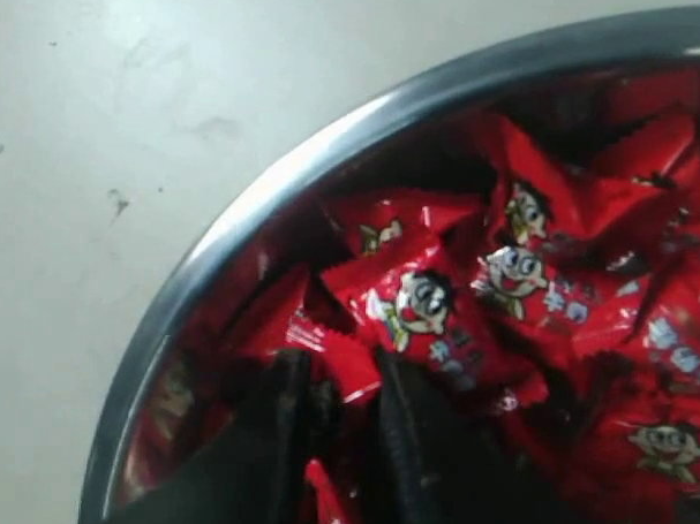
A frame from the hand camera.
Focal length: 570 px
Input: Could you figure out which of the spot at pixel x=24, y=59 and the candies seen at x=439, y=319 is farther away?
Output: spot at pixel x=24, y=59
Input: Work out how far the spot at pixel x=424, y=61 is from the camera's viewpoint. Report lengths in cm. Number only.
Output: 13.6
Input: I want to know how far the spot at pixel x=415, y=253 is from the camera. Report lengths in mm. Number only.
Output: 111
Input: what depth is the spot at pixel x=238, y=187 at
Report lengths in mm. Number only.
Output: 155
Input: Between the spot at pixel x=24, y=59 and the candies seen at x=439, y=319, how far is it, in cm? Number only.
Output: 15.6
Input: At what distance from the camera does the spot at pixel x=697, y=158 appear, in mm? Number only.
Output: 102
